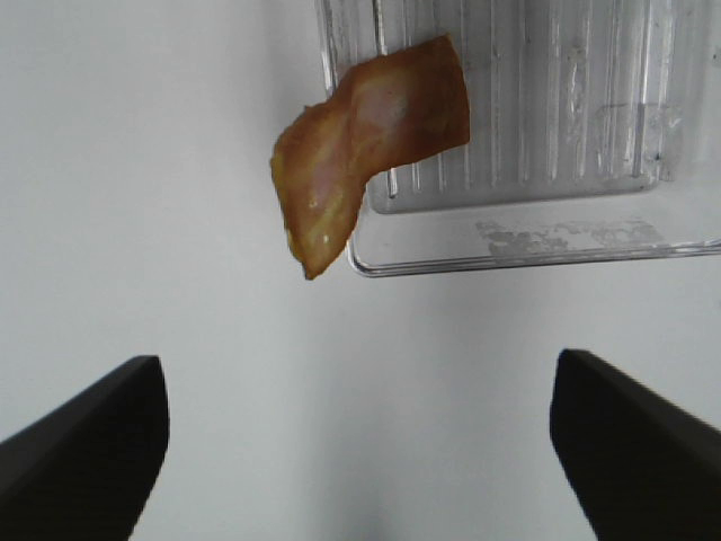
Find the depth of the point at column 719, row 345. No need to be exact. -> 0.26 meters
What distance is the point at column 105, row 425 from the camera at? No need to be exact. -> 0.09 meters
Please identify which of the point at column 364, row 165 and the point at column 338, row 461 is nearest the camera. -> the point at column 364, row 165
